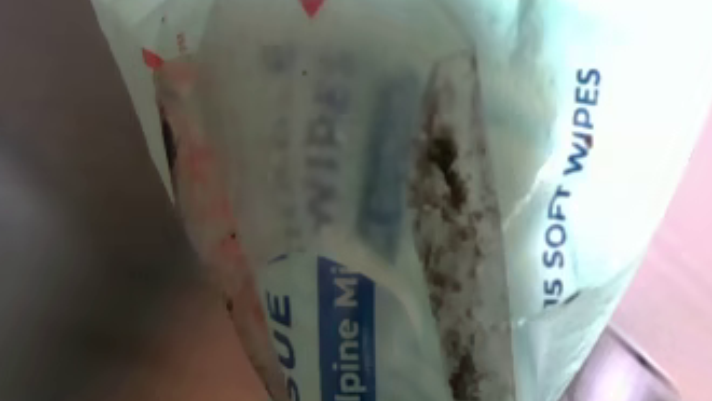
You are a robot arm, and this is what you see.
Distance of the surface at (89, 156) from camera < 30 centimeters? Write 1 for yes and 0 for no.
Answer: 0
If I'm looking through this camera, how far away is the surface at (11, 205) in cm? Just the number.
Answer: 41.3
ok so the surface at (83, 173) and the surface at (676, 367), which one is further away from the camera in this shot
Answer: surface at (676, 367)
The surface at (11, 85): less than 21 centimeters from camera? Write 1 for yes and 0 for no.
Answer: 0
